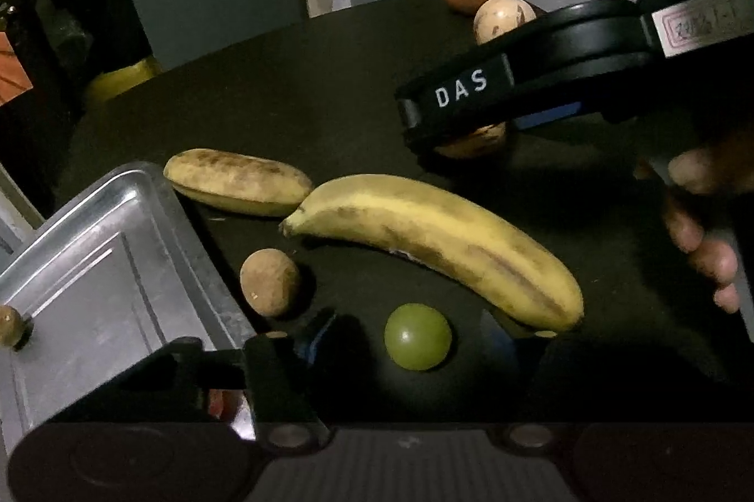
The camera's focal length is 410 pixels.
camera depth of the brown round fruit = 16.4 centimeters
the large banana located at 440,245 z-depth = 16.4 centimeters
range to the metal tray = 19.9 centimeters
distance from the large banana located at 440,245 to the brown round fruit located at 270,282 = 7.2 centimeters
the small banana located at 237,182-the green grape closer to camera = the green grape
